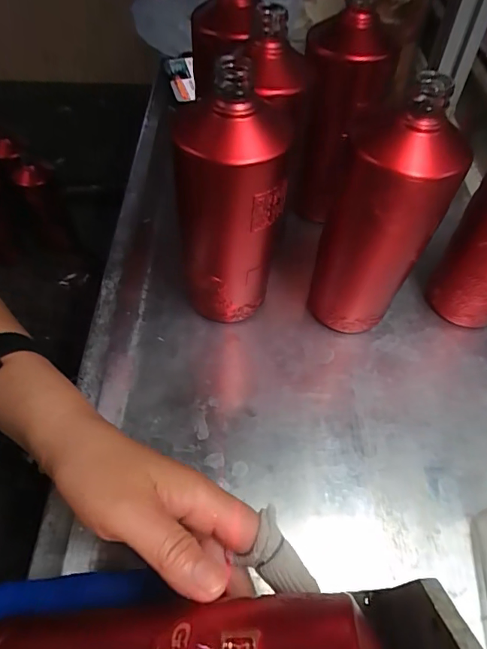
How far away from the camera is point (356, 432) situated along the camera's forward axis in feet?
1.206

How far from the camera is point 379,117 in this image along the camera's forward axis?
0.335m

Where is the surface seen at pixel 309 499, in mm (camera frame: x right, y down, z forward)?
(50, 133, 337)

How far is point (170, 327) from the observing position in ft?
1.384

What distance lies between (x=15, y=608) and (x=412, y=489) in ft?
0.901

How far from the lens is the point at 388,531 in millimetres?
326

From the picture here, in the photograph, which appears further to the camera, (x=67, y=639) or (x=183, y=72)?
(x=183, y=72)

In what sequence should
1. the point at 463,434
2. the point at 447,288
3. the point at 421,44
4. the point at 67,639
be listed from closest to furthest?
the point at 67,639
the point at 463,434
the point at 447,288
the point at 421,44

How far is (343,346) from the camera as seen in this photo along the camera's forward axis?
0.422m

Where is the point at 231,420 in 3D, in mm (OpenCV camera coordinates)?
(-10, 80, 367)

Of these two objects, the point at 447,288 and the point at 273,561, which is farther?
the point at 447,288

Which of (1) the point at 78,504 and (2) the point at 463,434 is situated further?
(2) the point at 463,434

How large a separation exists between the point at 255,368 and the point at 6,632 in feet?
0.813

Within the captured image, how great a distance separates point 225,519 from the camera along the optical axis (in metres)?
0.230

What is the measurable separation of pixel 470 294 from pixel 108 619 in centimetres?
37.5

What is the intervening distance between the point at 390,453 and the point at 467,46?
0.535 metres

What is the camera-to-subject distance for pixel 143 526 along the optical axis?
0.668 feet

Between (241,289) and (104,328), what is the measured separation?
13.4 cm

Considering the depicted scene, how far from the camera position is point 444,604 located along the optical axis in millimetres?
210

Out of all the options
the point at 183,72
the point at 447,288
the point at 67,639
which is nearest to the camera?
the point at 67,639

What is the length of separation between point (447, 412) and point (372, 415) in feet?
0.214

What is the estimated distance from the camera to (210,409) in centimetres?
37.2

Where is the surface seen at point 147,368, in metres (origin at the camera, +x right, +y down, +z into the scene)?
(-0.085, 0.039, 0.392)
